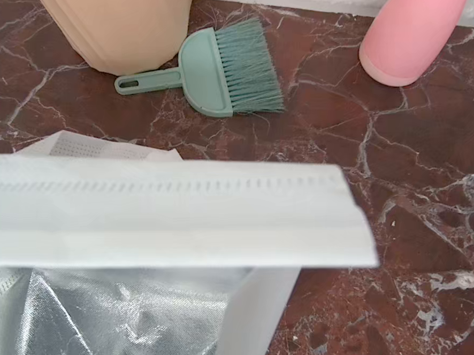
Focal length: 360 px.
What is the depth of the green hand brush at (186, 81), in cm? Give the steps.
Physical span ≈ 18.2 cm
Edges: (126, 94), (272, 64)
Apparent span = √((272 − 126)² + (94 − 64)²) = 149 px
Depth = focal length × physical span / apparent span = 360 × 18.2 / 149 = 44.0 cm
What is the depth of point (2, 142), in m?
0.410
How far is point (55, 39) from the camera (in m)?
0.463
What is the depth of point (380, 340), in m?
0.352
